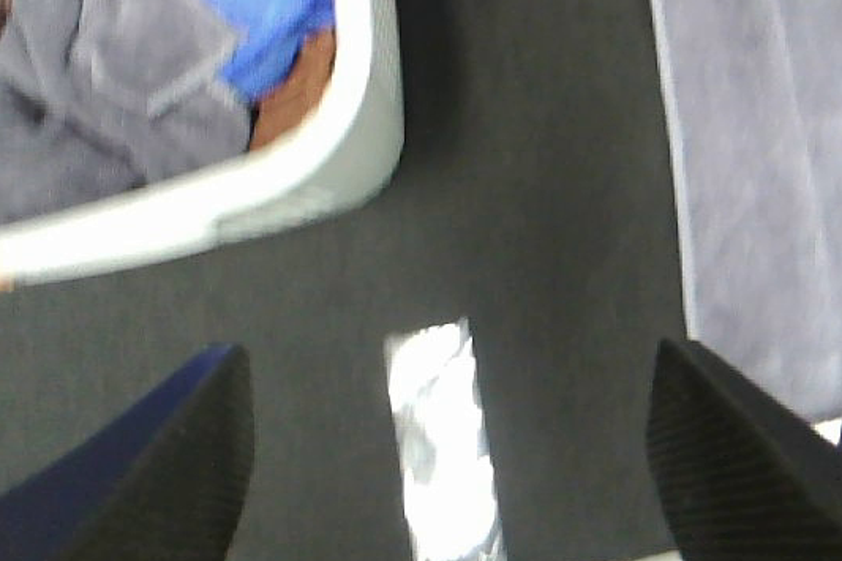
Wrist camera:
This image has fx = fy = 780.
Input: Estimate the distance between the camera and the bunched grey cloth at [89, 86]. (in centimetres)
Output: 35.2 cm
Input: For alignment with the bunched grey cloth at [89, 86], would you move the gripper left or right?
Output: Left
